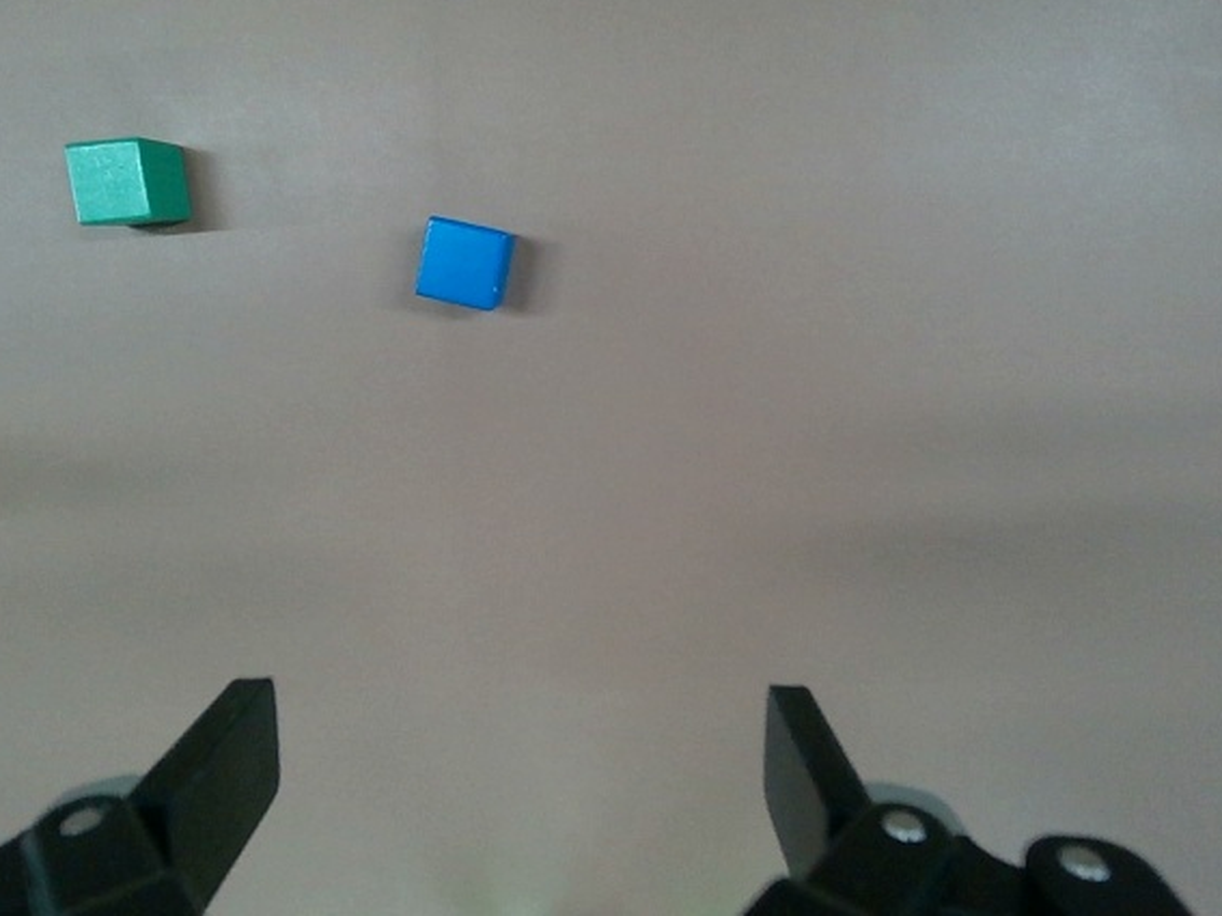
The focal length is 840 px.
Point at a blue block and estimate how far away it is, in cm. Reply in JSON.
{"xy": [466, 257], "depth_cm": 51.5}
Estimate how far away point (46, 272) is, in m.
0.577
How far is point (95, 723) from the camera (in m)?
0.639
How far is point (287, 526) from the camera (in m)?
0.602
